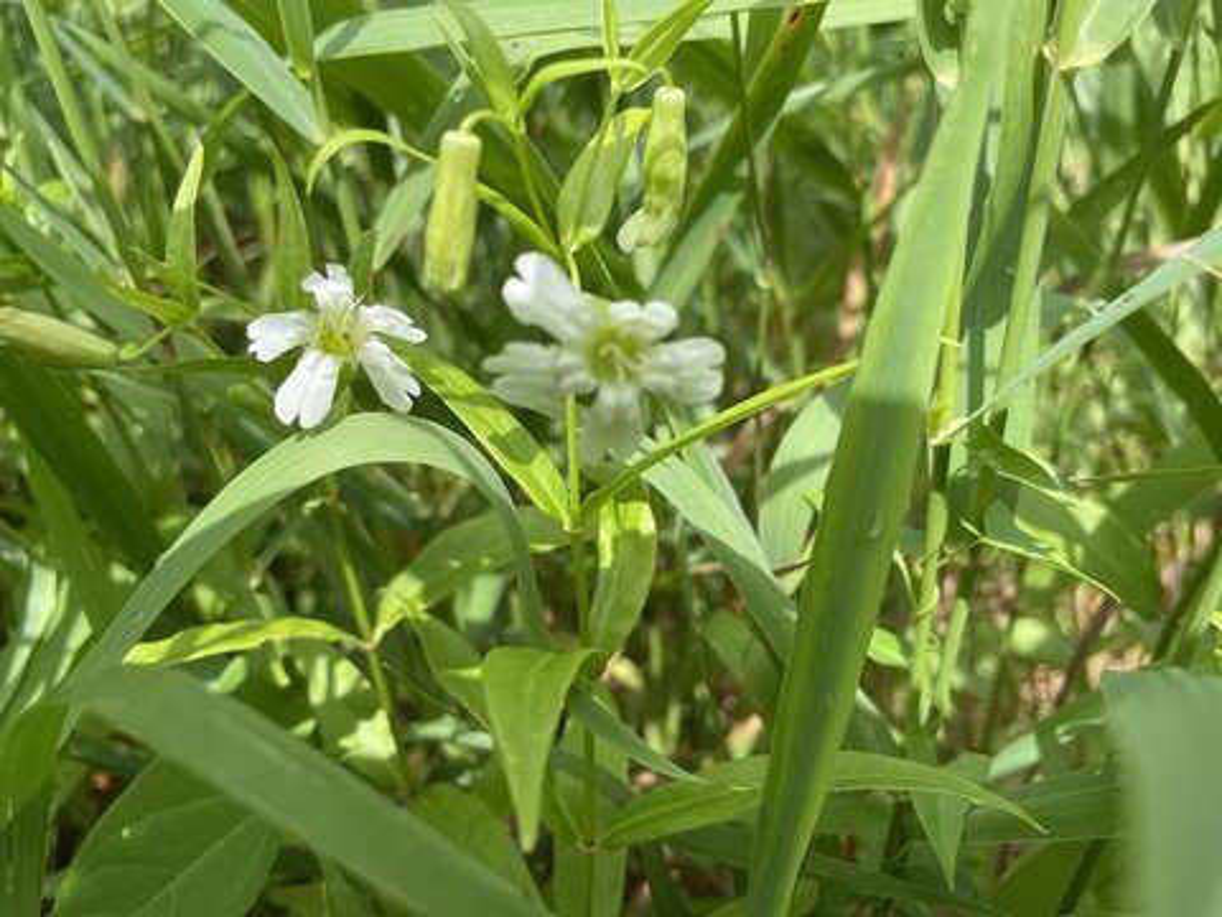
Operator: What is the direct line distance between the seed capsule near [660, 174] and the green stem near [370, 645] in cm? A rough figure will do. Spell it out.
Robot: eight centimetres
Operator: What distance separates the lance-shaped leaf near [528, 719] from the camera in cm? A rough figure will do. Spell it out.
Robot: twenty-two centimetres
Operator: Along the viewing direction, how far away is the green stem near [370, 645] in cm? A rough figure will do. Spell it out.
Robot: thirty centimetres
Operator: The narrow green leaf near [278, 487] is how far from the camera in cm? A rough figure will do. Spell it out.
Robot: twenty-five centimetres
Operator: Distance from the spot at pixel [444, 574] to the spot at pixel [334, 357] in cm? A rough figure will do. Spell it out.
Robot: five centimetres
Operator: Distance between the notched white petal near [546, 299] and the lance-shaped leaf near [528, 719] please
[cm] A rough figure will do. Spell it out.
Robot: four centimetres
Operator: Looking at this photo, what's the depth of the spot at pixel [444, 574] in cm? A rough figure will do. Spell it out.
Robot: thirty-one centimetres
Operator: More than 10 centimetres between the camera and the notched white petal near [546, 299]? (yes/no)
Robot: yes
